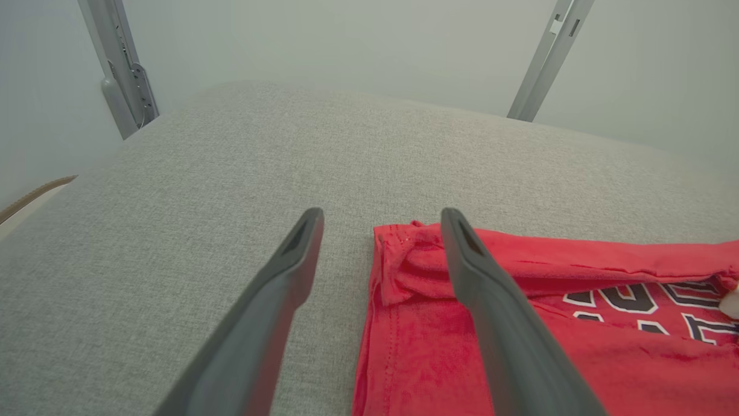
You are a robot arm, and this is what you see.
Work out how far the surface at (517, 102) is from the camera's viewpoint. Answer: approximately 73.2 cm
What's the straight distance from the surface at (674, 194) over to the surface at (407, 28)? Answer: approximately 56.7 cm
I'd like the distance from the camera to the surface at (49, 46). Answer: approximately 48.1 cm
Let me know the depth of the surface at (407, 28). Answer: approximately 63.9 cm
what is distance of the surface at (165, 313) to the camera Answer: approximately 17.2 cm
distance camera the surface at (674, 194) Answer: approximately 33.3 cm
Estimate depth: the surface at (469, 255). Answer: approximately 8.2 cm
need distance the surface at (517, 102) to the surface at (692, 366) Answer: approximately 69.3 cm
